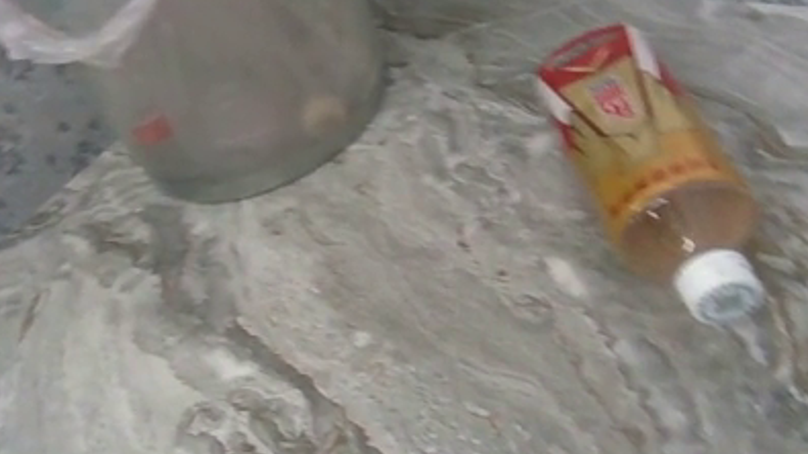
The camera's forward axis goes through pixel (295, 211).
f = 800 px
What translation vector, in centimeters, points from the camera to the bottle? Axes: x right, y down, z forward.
(16.8, -0.1, 35.2)
